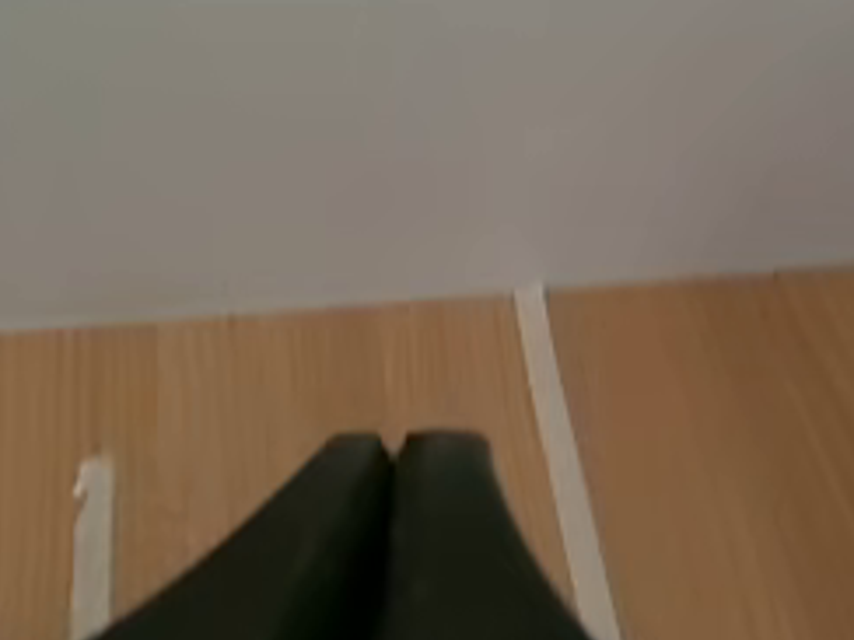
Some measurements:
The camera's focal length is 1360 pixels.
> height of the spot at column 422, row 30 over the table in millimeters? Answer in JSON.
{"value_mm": 144}
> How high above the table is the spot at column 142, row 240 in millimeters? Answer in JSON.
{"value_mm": 47}
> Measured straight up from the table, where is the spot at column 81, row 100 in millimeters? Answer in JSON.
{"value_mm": 120}
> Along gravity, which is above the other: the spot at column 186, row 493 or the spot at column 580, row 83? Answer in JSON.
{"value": "spot at column 580, row 83"}
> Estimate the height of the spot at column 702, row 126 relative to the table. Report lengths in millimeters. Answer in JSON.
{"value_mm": 91}
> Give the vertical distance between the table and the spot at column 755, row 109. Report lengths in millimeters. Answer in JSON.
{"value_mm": 98}
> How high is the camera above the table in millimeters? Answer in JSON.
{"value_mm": 438}
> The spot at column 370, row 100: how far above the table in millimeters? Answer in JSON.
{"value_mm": 113}
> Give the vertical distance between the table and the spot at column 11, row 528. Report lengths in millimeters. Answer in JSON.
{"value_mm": 0}
